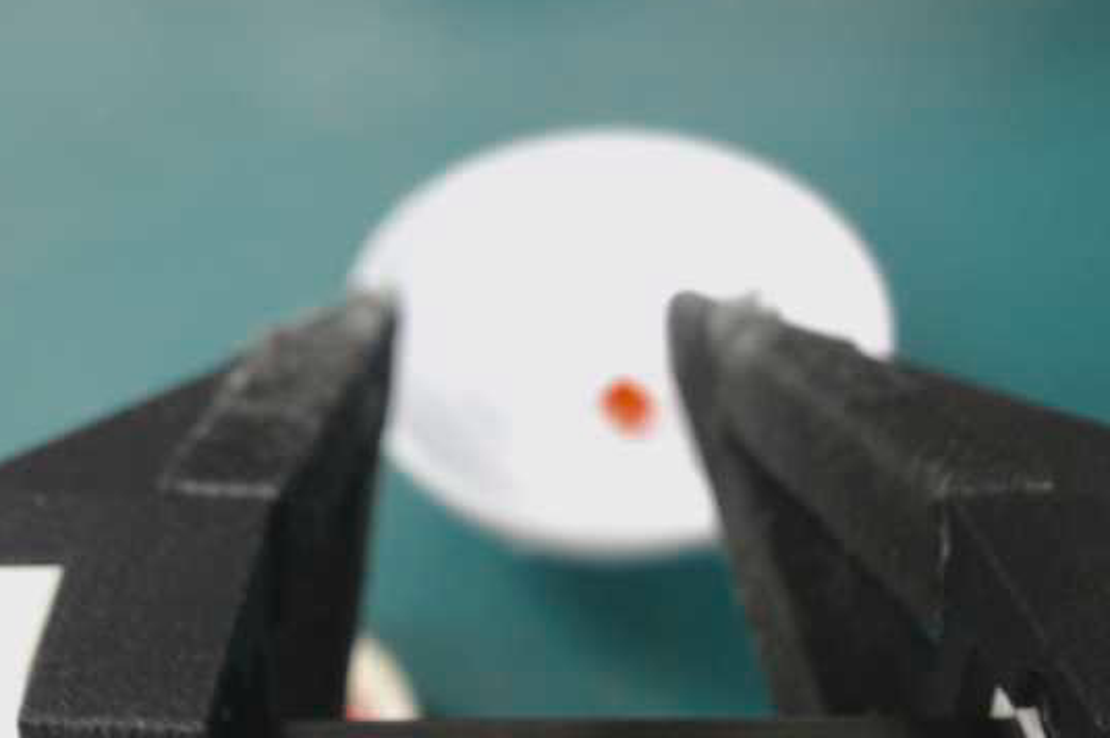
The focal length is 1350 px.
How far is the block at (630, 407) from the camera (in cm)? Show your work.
Physical size ≈ 1.6 cm
Opposite edges: (607, 385), (646, 423)
Size in pixels = √((646 - 607)² + (423 - 385)²) = 54 px
Depth = focal length × physical size / size in pixels = 1350 × 1.6 / 54 = 40.0 cm
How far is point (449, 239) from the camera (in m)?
0.436
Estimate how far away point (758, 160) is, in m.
0.524
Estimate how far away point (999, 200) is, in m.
0.498
